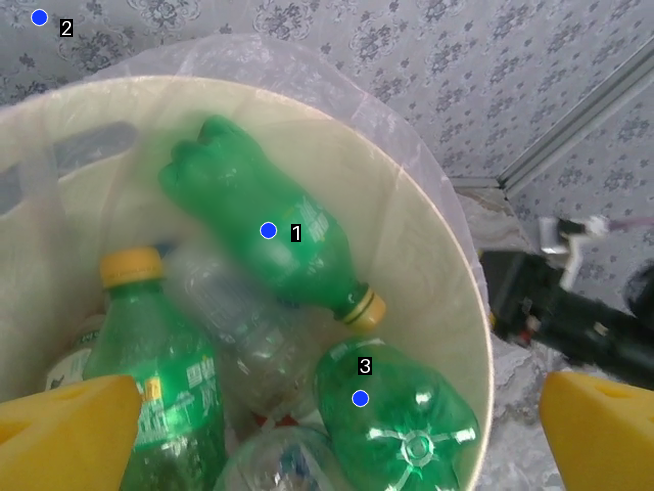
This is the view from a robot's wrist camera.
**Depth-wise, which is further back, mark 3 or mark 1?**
It's mark 1.

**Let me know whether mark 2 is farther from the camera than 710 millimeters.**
Nope.

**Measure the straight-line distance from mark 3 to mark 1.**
Roughly 104 millimeters in a straight line.

